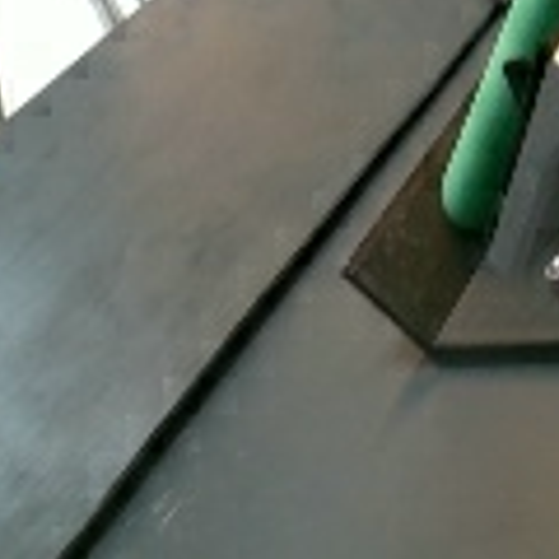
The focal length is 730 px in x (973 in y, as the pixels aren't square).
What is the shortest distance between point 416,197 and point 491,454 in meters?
0.10

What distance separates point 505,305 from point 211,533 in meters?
0.13

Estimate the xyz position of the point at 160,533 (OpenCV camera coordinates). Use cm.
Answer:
(-5.0, 7.9, 31.5)

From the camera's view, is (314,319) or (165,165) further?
(165,165)

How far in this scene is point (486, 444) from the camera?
22.2 centimetres

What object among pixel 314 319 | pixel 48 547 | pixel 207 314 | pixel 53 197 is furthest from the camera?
pixel 53 197

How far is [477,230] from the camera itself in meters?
0.29

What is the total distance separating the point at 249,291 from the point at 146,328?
57 mm

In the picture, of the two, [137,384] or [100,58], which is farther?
[100,58]

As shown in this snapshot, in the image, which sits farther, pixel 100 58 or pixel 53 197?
pixel 100 58

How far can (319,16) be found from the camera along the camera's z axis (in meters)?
0.52

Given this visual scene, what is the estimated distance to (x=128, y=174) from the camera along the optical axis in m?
0.45

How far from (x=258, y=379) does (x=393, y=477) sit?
128 millimetres

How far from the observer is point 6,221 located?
42.6cm

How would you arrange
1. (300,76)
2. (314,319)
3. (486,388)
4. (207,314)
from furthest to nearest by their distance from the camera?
(300,76) > (207,314) > (314,319) > (486,388)

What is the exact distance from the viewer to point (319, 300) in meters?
0.38

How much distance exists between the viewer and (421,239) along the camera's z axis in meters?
0.28

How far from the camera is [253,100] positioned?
0.48 m

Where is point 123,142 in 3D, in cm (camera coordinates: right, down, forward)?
(-9.8, -6.5, 45.8)

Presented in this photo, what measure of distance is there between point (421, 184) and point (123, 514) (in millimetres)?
179

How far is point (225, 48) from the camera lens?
0.50m

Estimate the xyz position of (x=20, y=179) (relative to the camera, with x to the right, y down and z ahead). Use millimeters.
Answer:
(-156, -46, 441)

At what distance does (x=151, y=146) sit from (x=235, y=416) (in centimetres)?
16.6
